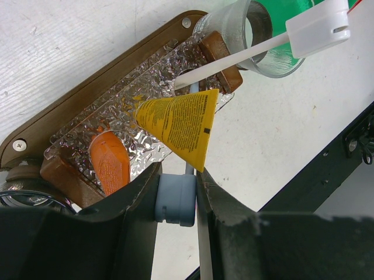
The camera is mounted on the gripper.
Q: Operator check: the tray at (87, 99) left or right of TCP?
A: left
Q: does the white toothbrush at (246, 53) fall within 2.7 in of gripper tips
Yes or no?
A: no
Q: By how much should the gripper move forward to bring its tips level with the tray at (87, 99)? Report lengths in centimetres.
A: 10.6 cm
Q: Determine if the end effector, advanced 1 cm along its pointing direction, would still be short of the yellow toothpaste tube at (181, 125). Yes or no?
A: yes
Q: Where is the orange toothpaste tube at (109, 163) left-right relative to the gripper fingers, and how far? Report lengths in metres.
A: left: 0.040 m
